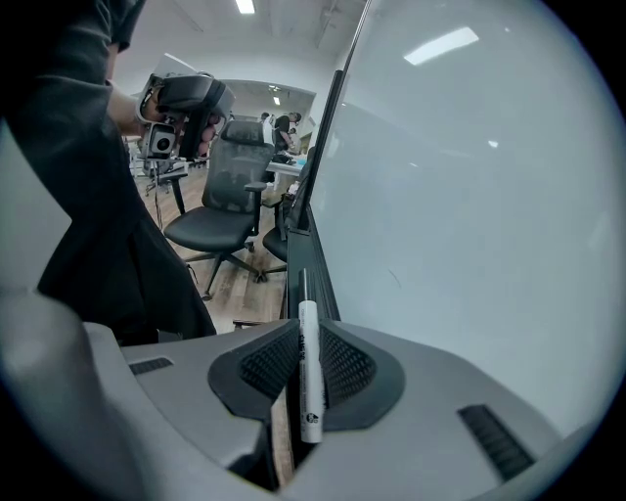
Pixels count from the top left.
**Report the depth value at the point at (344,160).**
Approx. 6.9 in

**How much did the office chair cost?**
The photo can't show what the chair cost.

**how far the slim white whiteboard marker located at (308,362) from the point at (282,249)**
Approx. 29.8 in

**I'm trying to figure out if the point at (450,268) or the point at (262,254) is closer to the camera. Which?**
The point at (450,268)

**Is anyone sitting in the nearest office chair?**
No, it's empty.

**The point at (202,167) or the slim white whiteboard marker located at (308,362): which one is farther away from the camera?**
The point at (202,167)

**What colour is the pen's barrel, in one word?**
White

